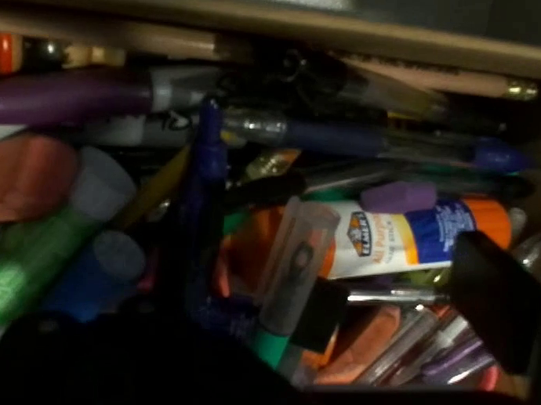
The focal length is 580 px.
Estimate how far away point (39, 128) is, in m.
0.149
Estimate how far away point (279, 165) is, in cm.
16.6
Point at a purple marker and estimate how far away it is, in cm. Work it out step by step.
Location: (67, 98)
Endpoints: (81, 69), (85, 122)
Apparent span = √((85 - 81)² + (122 - 69)²) = 53 px
Real span ≈ 1.3 cm
Depth = focal length · real span / apparent span = 580 · 1.3 / 53 = 14.2 cm
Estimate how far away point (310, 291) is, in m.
0.160
